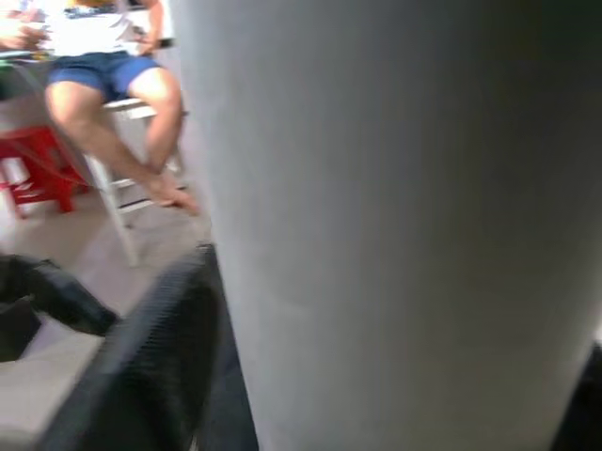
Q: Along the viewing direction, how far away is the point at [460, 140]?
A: Estimated at 4.5 cm.
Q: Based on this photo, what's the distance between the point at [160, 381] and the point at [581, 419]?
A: That's roughly 7.0 cm.
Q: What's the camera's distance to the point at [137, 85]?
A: 112.3 cm from the camera.
